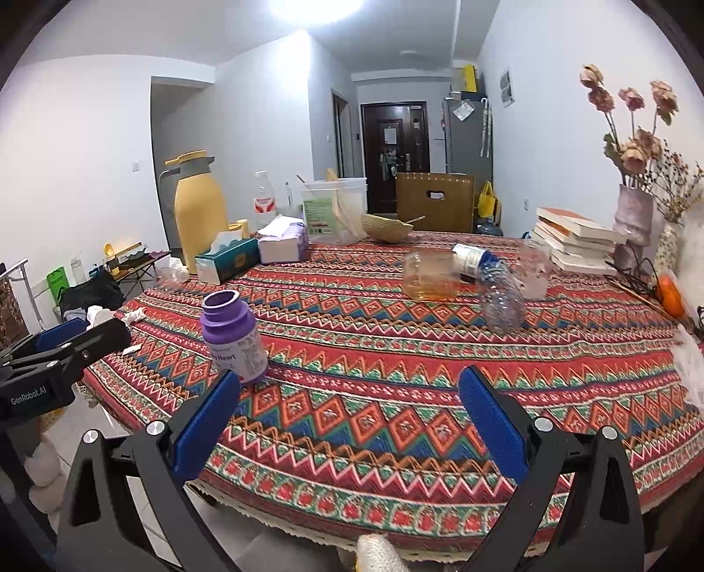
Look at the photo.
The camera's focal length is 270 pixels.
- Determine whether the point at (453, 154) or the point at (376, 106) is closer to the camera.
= point at (453, 154)
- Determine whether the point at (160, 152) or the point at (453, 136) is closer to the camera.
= point at (453, 136)
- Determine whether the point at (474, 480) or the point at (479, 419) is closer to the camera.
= point at (479, 419)
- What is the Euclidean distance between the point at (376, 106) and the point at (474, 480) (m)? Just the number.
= 5.17
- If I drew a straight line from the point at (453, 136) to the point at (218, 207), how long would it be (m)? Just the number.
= 2.91
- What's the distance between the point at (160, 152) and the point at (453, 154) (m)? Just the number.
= 4.18
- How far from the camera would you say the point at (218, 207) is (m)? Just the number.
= 0.59
